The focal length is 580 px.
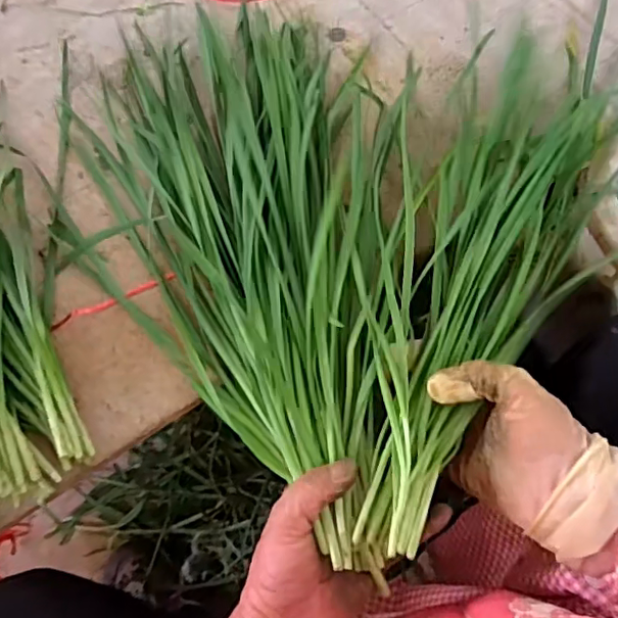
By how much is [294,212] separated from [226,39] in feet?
0.706

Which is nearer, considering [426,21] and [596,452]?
[596,452]

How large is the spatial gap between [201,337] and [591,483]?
0.260 m

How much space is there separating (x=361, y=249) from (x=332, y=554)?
19.1cm

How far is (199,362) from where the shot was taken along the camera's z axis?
406 millimetres

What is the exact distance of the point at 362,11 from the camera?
525 mm

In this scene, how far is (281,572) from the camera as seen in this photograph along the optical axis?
0.329 metres

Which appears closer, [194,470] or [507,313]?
[507,313]

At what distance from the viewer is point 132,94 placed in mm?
500

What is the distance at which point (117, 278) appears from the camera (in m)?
0.449

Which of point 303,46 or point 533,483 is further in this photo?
point 303,46

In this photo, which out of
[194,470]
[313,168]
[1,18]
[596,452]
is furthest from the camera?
[194,470]

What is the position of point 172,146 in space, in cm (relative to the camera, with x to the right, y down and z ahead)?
(-11.1, -13.2, 46.2)

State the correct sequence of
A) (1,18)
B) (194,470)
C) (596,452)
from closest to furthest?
(596,452) < (1,18) < (194,470)

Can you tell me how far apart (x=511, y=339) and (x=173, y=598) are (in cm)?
48.3

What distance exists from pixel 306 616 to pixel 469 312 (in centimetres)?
20.4

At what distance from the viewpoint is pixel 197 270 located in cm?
42.8

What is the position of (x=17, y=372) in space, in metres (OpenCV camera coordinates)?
(-0.199, 0.043, 0.397)

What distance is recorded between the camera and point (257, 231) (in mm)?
400

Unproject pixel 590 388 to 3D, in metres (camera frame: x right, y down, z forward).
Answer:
(0.176, 0.049, 0.361)

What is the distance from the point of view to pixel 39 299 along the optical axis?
0.433 metres

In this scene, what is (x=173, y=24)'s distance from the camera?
0.529 meters

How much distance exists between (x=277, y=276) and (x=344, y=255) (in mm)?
47
